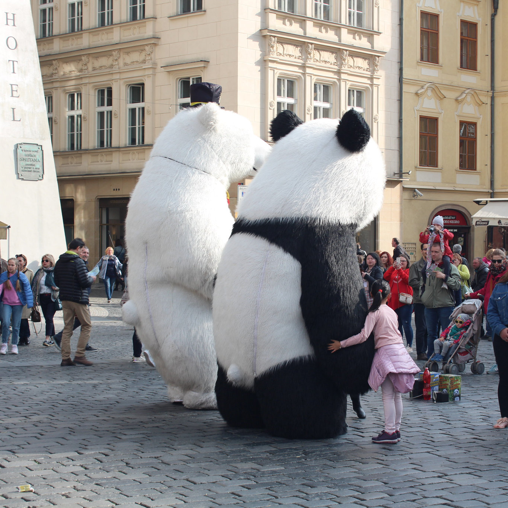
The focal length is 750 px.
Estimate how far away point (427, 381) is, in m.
7.684
